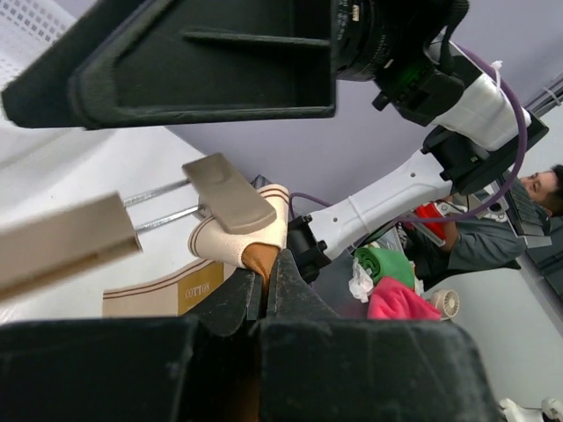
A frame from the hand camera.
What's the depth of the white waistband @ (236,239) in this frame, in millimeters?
122 millimeters
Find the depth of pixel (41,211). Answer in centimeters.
40.1 centimeters
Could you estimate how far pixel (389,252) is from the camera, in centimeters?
83.3 centimeters
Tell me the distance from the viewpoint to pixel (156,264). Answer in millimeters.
462 millimeters
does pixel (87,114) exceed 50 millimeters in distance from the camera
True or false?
true
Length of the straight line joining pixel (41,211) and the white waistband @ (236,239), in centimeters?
38.8 centimeters
